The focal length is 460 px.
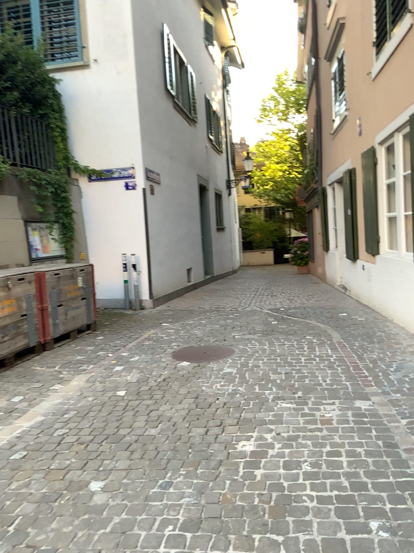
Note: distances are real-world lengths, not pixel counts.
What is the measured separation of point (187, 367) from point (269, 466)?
6.81 ft

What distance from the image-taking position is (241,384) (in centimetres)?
372

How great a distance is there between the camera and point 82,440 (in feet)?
9.54

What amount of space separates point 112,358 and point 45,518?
9.01 feet

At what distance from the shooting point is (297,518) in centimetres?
192

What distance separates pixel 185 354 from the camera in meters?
4.76

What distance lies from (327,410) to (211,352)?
76.6 inches

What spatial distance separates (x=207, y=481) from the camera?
2.28m

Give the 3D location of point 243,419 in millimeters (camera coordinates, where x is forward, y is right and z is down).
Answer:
(3008, 247, 973)

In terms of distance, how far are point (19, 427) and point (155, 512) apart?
1.58 m

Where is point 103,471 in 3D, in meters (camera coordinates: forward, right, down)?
(2.49, -0.56, 1.09)

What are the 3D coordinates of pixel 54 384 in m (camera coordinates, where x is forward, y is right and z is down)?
(4.11, -1.36, 1.02)

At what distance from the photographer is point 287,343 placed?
4.95 meters

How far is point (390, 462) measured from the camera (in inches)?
90.7

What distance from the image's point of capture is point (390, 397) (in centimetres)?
314

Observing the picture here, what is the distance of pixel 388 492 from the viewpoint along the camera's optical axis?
6.74ft
